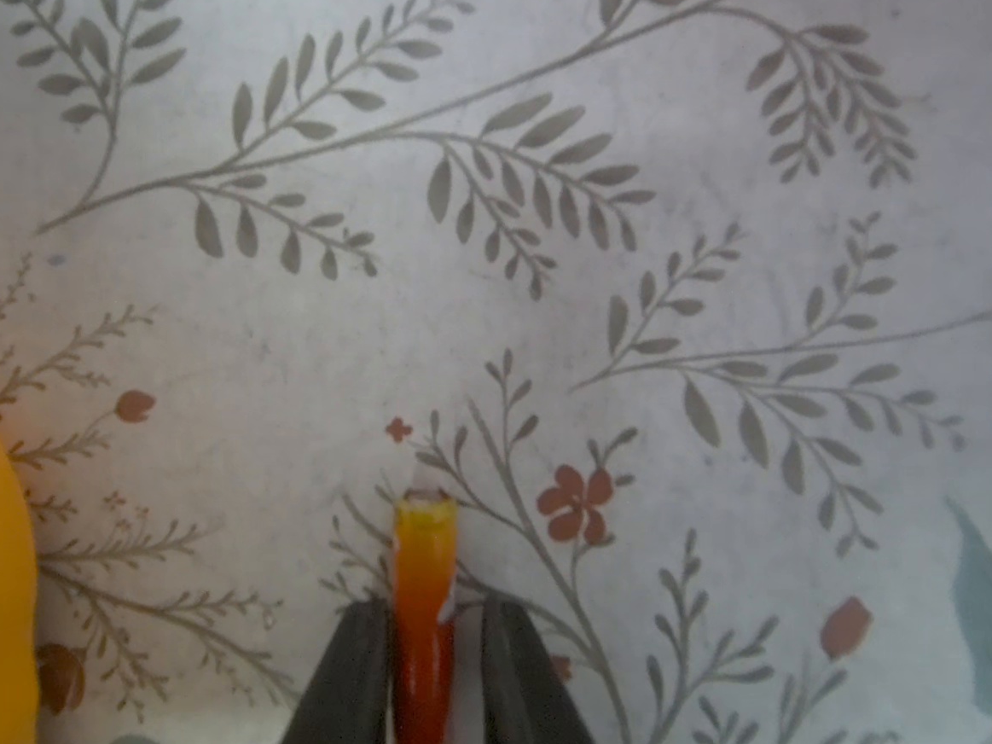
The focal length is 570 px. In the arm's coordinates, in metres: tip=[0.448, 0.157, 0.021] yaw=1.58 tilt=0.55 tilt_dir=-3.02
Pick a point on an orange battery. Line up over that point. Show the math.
Orange battery: at (426, 513)
Spot straight below the gripper: (436, 639)
Gap right in the picture ≈ -0.002 m
Gap up in the picture ≈ 0.020 m
Picture right, in the arm's axes = (cos(yaw), sin(yaw)) = (cos(1.58), sin(1.58)) = (-0.009, 1.000)
Picture up, in the arm's axes = (-sin(yaw), cos(yaw)) = (-1.000, -0.009)
Move = gap right × picture right + gap up × picture up = -0.002 × (-0.009, 1.000) + 0.020 × (-1.000, -0.009) = (-0.020, -0.002) m
Goal = tip + move = (0.448, 0.157) + (-0.020, -0.002) = (0.428, 0.155) m
Distance to move = √((-0.020)² + (-0.002)²) = 0.02010 m
Lined up already (within 0.02 m)? 0.02010 ≥ 0.02, so no
